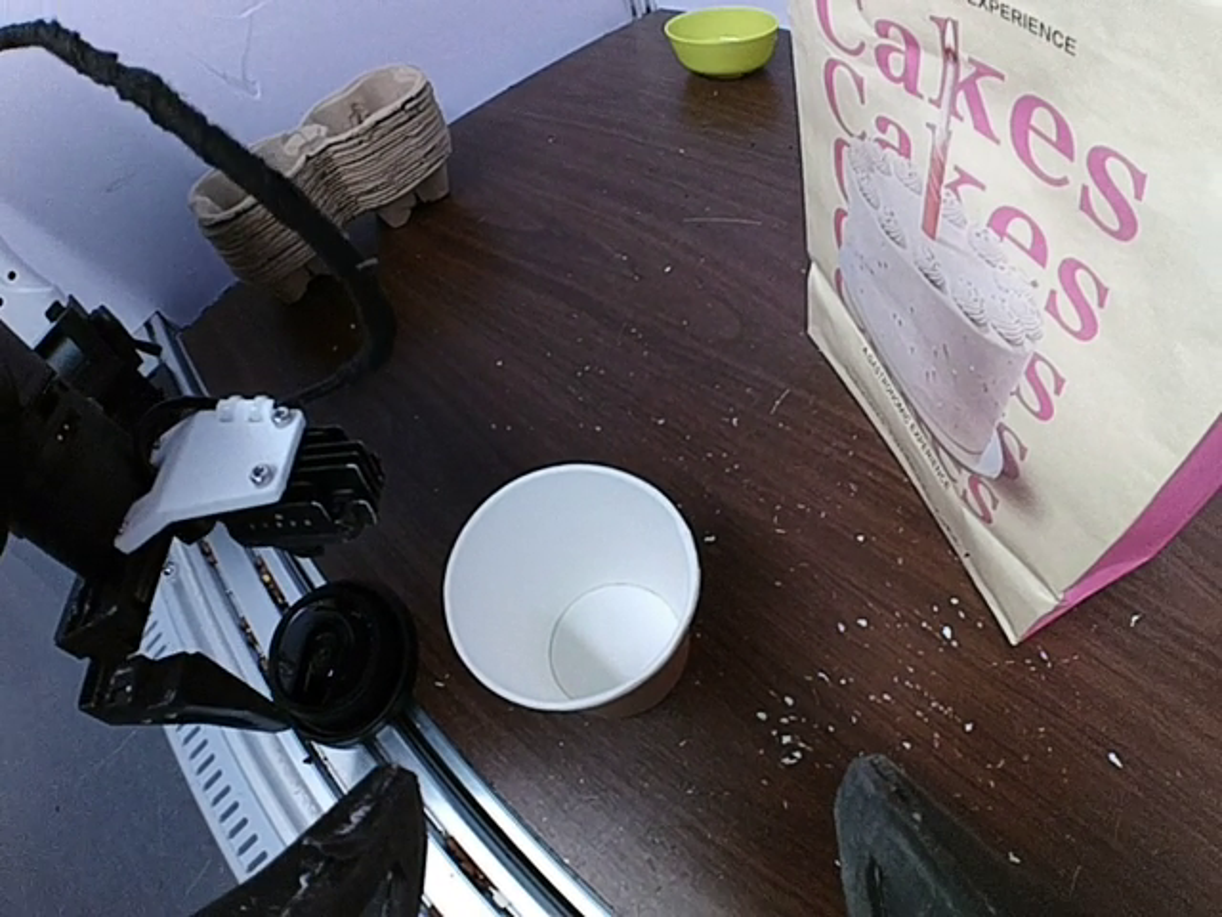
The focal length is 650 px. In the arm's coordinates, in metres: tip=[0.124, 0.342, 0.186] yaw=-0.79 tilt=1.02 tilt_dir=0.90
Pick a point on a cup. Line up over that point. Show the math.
Cup: pixel (569, 591)
Where the gripper would land: (710, 823)
Offset right in the picture ~ -0.056 m
Offset up in the picture ~ 0.105 m
Picture right, in the arm's axes = (cos(yaw), sin(yaw)) = (cos(-0.79), sin(-0.79)) = (0.704, -0.710)
Picture up, in the arm's axes = (-sin(yaw), cos(yaw)) = (0.710, 0.704)
Move = offset right * picture right + offset up * picture up = -0.056 * (0.704, -0.710) + 0.105 * (0.710, 0.704) = (0.035, 0.114) m
Target = tip + move = (0.124, 0.342) + (0.035, 0.114) = (0.159, 0.456) m
Length of the move = sqrt(0.035**2 + 0.114**2) = 0.119 m
Lined up before moving (within 0.02 m)? 0.119 >= 0.02, so no
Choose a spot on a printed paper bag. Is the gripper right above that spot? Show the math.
Printed paper bag: pixel (1012, 163)
Where the gripper would land: (710, 823)
Offset right in the picture ~ 0.105 m
Offset up in the picture ~ 0.128 m
Picture right, in the arm's axes = (cos(yaw), sin(yaw)) = (cos(-0.79), sin(-0.79)) = (0.704, -0.710)
Picture up, in the arm's axes = (-sin(yaw), cos(yaw)) = (0.710, 0.704)
Move = offset right * picture right + offset up * picture up = 0.105 * (0.704, -0.710) + 0.128 * (0.710, 0.704) = (0.165, 0.016) m
Target = tip + move = (0.124, 0.342) + (0.165, 0.016) = (0.289, 0.358) m
Length of the move = sqrt(0.165**2 + 0.016**2) = 0.166 m
Lined up (within 0.02 m)? 0.166 >= 0.02, so no
